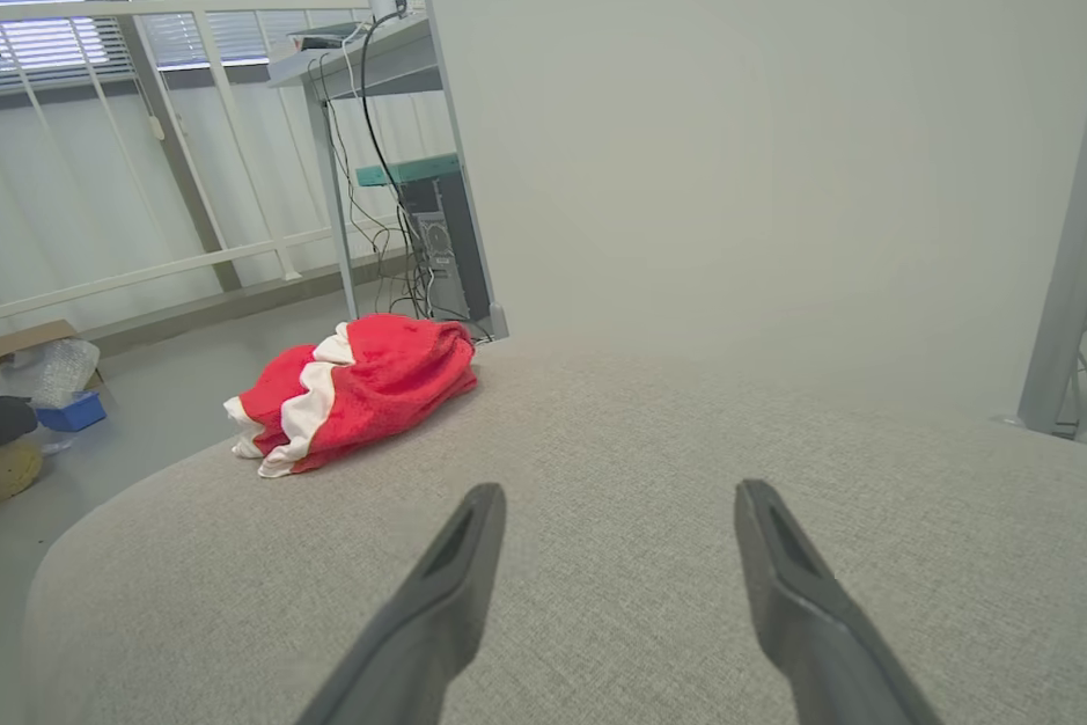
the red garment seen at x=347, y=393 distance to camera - 38.6 cm
